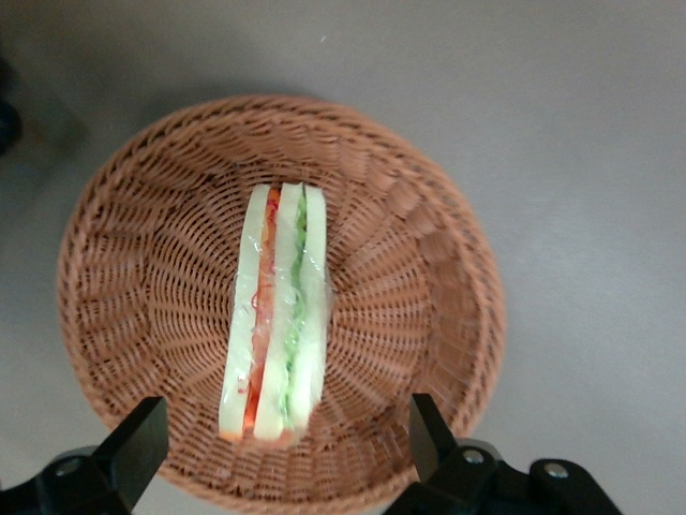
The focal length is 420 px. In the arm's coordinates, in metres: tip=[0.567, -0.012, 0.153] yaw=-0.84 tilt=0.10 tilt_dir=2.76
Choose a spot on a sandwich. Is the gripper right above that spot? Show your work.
Sandwich: pixel (278, 322)
Going straight down, the gripper lands at: (344, 295)
Gap right in the image: about -0.027 m
Gap up in the image: about 0.010 m, after correcting for the viewing angle (in raw pixels, the point is below the landing spot)
Image right, in the arm's axes = (cos(yaw), sin(yaw)) = (cos(-0.84), sin(-0.84)) = (0.667, -0.745)
Image up, in the arm's axes = (-sin(yaw), cos(yaw)) = (0.745, 0.667)
Move = gap right * image right + gap up * image up = -0.027 * (0.667, -0.745) + 0.010 * (0.745, 0.667) = (-0.011, 0.027) m
Target = tip + move = (0.567, -0.012) + (-0.011, 0.027) = (0.556, 0.015) m
Distance to move = sqrt((-0.011)^2 + 0.027^2) = 0.029 m
Lined up (within 0.02 m)? 0.029 >= 0.02, so no
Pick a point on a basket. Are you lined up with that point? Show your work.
Basket: pixel (417, 279)
Going straight down, the gripper lands at: (344, 295)
Gap right in the image: about 0.052 m
Gap up in the image: about 0.012 m
Image right, in the arm's axes = (cos(yaw), sin(yaw)) = (cos(-0.84), sin(-0.84)) = (0.667, -0.745)
Image up, in the arm's axes = (-sin(yaw), cos(yaw)) = (0.745, 0.667)
Move = gap right * image right + gap up * image up = 0.052 * (0.667, -0.745) + 0.012 * (0.745, 0.667) = (0.044, -0.031) m
Target = tip + move = (0.567, -0.012) + (0.044, -0.031) = (0.611, -0.043) m
Distance to move = sqrt(0.044^2 + (-0.031)^2) = 0.054 m
Lined up (within 0.02 m)? 0.054 >= 0.02, so no
